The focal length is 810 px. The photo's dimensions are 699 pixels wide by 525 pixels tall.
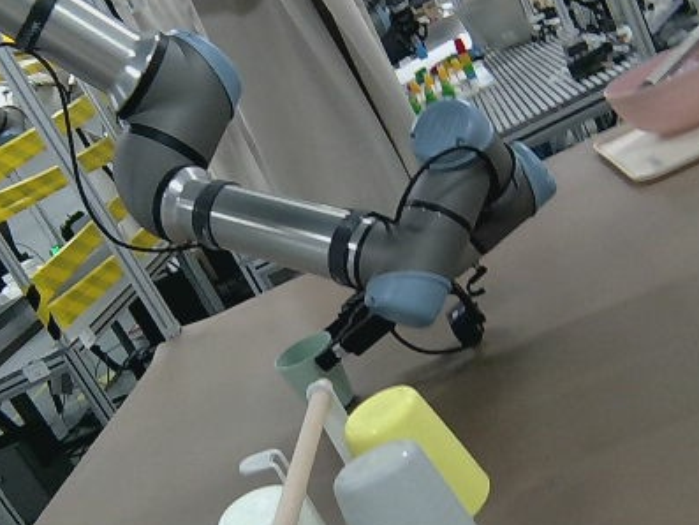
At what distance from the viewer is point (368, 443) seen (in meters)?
0.509

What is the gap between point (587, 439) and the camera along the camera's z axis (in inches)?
26.62

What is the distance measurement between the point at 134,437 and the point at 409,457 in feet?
2.869

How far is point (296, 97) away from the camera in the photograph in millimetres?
2109

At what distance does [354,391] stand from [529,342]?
0.742ft

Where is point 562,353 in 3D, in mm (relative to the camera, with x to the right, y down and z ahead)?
(215, 93, 834)

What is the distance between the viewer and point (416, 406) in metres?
0.521

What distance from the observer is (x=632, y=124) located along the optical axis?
131.3 centimetres

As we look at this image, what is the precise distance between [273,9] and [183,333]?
87.6 centimetres

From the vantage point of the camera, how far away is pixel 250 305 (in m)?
1.629

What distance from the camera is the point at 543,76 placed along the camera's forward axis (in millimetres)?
2508

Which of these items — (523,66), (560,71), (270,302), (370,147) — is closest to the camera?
(270,302)

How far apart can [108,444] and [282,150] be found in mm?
1074

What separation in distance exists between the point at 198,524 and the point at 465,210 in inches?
17.40

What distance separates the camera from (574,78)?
222.2 cm

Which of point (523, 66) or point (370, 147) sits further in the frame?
point (523, 66)

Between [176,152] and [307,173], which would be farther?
[307,173]

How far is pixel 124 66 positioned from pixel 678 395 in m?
0.624

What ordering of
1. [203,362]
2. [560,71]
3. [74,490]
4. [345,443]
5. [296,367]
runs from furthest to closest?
[560,71] > [203,362] > [74,490] > [296,367] > [345,443]

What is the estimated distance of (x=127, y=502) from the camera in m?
1.014

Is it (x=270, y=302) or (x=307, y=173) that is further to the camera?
(x=307, y=173)

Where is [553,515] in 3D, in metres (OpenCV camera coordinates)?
(0.153, 0.190, 0.608)

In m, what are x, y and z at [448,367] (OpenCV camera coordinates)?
(0.112, 0.120, 0.933)
